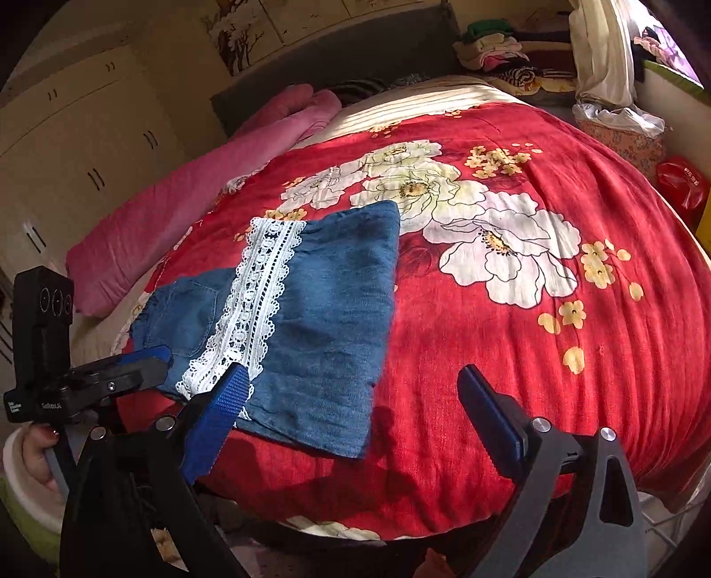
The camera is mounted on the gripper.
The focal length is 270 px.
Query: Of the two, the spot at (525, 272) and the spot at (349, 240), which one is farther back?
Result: The spot at (349, 240)
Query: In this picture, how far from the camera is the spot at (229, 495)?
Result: Around 0.174 m
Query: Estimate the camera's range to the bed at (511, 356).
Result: Around 0.146 m
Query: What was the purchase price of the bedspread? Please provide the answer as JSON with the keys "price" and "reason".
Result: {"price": null, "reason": "The purchase price cannot be determined from the photo."}
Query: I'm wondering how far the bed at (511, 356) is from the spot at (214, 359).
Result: Around 0.230 m
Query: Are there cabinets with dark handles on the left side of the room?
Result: Yes, there are pale cabinets with dark handles on the left.
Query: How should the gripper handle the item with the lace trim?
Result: It should grasp the denim fabric gently by an edge, avoiding the lace so that it does not snag or tear.
